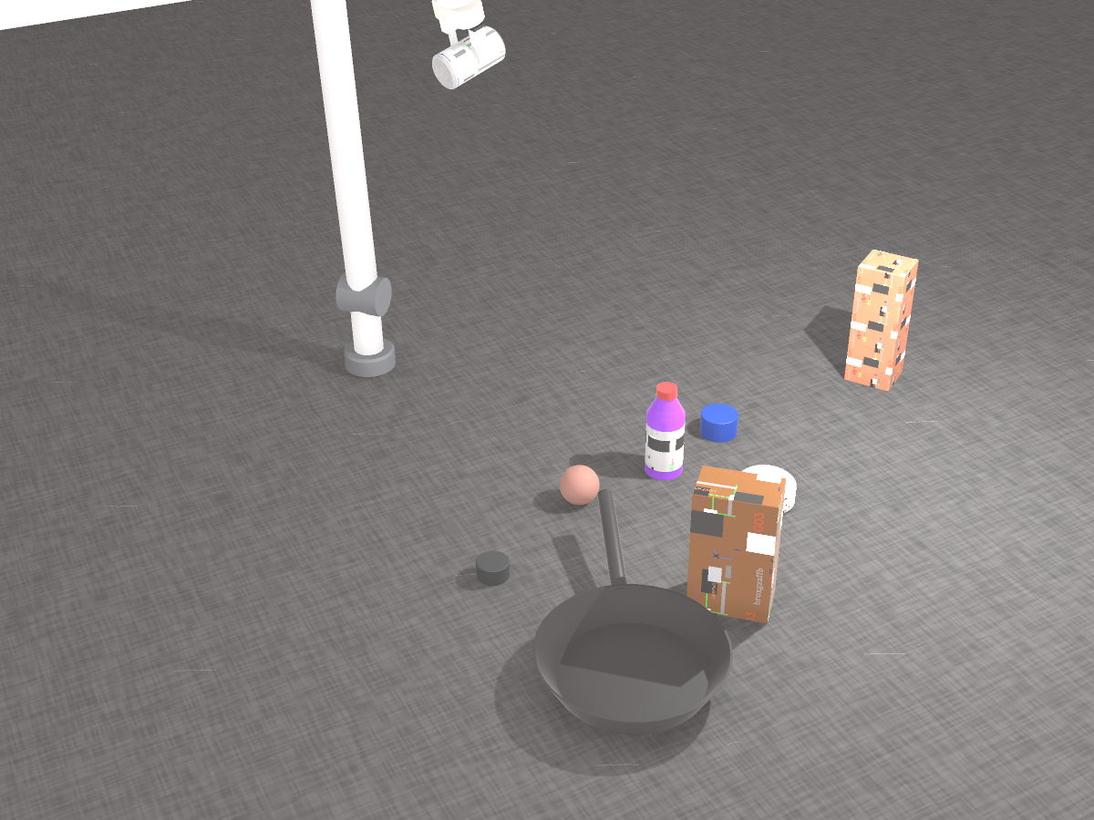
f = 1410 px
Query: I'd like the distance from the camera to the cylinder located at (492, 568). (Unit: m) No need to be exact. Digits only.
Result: 1.9
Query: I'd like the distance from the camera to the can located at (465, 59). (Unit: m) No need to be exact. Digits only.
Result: 2.5
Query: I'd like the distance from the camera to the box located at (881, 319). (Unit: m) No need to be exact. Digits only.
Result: 2.2
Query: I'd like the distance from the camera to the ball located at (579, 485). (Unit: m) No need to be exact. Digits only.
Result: 2.0
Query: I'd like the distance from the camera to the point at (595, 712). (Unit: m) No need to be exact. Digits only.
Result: 1.7
